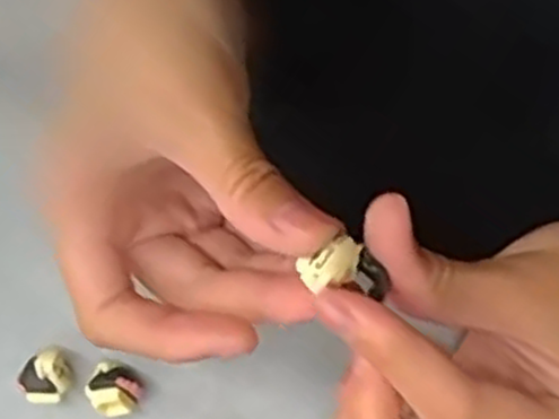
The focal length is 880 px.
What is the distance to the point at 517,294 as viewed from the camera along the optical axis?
0.775ft

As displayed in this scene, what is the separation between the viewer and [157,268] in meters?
0.253

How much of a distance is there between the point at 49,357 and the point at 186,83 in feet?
0.333

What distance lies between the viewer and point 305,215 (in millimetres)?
220

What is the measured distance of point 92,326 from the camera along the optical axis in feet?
0.776

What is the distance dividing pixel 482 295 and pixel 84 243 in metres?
0.107

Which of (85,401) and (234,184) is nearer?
(234,184)

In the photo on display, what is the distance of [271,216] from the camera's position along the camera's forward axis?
0.725 feet

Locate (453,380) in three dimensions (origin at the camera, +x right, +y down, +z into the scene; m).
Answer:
(0.040, 0.039, 0.208)

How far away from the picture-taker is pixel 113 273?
24.0 centimetres

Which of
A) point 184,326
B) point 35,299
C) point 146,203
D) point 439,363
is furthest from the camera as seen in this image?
point 35,299

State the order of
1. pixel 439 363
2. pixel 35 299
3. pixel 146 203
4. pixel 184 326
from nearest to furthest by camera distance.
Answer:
pixel 439 363 → pixel 184 326 → pixel 146 203 → pixel 35 299

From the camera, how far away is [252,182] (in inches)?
8.89

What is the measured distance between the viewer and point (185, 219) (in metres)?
0.263

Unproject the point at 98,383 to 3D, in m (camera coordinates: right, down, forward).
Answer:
(-0.056, 0.054, 0.270)

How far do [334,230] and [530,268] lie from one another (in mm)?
60

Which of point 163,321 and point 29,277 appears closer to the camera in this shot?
point 163,321

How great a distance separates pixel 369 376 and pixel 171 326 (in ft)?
0.173

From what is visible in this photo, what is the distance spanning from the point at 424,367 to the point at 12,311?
0.487ft

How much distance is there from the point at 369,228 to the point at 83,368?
0.117 metres

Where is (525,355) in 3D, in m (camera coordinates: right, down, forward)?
(0.062, 0.037, 0.231)

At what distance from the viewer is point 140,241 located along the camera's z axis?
25.4 centimetres

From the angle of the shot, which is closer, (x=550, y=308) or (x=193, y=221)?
(x=550, y=308)
